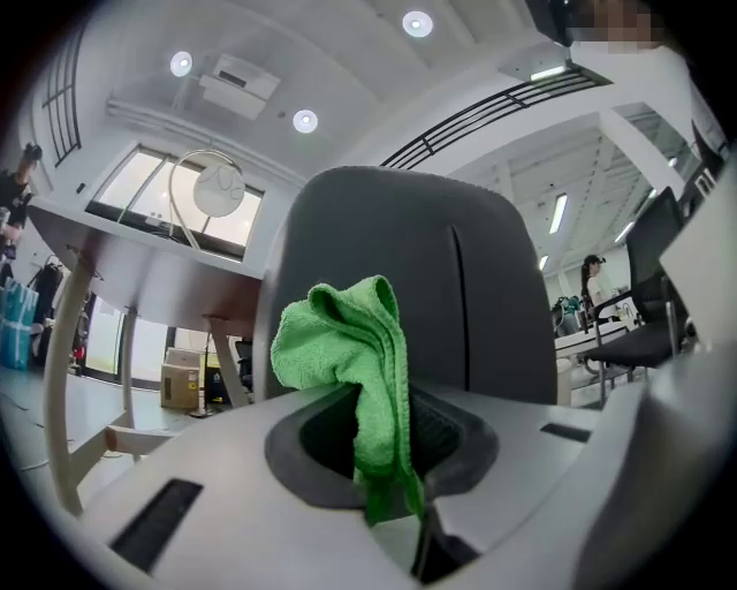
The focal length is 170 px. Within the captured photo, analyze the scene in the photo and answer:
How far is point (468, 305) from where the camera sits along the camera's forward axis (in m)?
0.147

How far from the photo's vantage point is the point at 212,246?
255.5cm

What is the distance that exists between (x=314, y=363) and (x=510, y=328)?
18.9cm

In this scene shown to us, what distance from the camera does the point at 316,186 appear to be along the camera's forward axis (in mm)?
151

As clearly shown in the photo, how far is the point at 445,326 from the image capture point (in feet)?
0.460

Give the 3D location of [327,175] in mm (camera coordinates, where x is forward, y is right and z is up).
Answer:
(155, -45, 121)

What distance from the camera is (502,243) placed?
0.563 feet

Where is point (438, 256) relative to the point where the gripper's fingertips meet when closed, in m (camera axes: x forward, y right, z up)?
(0.041, 0.053, 0.088)

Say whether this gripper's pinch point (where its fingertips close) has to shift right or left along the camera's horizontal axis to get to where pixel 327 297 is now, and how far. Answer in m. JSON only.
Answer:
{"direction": "left", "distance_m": 0.030}

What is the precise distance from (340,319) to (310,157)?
5265 millimetres

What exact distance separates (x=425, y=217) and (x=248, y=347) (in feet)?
8.882

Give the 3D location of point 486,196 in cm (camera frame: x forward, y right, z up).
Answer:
(18.4, 14.9, 12.7)

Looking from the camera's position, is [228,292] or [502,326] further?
[228,292]

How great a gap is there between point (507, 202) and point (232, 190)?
1.832 ft

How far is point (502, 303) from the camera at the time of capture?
0.157m

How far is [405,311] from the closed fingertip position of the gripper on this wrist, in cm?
5.2

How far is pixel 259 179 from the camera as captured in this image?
333.0cm

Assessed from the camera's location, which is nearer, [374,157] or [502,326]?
[502,326]

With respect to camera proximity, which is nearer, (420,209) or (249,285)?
(420,209)

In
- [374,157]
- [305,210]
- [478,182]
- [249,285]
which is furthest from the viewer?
[374,157]

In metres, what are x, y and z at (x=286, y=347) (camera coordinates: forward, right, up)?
(0.087, -0.047, -0.029)

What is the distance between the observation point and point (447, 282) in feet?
0.484

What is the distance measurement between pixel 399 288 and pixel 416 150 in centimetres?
325.5

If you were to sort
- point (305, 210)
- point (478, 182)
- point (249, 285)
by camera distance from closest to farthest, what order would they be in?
point (305, 210), point (249, 285), point (478, 182)

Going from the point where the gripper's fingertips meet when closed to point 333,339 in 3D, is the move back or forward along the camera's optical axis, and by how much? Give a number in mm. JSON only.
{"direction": "back", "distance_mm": 23}

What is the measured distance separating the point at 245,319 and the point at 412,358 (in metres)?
0.403

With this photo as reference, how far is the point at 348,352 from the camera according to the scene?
0.280ft
